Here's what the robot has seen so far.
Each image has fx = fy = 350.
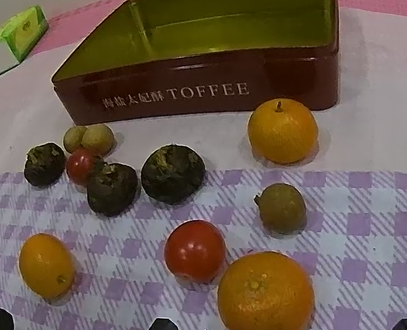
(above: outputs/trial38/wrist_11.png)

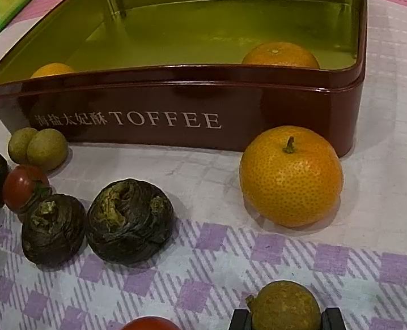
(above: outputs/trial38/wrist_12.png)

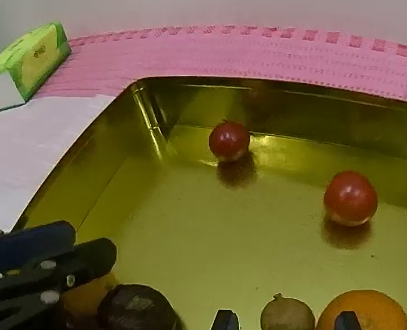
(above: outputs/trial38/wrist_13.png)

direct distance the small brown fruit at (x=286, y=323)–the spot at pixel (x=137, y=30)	47.4 cm
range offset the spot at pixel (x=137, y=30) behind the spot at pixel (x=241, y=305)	32.6 cm
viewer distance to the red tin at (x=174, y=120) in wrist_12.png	16.9 cm
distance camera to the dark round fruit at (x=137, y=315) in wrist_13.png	15.3 cm
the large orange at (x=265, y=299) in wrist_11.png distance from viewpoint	12.6 cm
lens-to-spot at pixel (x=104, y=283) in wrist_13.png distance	18.4 cm
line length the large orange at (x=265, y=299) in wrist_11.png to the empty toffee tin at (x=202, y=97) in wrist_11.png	16.3 cm
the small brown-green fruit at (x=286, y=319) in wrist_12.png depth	9.8 cm
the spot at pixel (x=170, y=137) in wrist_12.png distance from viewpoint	18.1 cm
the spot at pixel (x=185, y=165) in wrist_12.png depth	17.5 cm
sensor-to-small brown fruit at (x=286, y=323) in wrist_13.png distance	13.6 cm
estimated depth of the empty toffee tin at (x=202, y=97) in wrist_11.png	25.2 cm
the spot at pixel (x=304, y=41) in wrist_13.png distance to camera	35.9 cm
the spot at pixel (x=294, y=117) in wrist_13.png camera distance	23.5 cm
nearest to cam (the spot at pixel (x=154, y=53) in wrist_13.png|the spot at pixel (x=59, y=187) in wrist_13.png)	the spot at pixel (x=59, y=187) in wrist_13.png
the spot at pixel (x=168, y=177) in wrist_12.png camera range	17.3 cm
